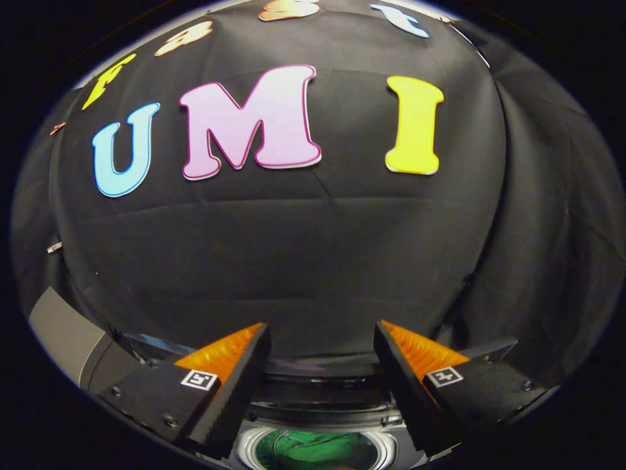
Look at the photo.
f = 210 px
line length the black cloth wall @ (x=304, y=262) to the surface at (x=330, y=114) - 44.5 centimeters.
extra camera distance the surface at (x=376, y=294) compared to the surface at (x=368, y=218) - 8.8 centimeters.
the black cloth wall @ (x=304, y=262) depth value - 58.0 centimeters.
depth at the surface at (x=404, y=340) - 11.0 centimeters.
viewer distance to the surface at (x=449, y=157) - 47.6 centimeters.
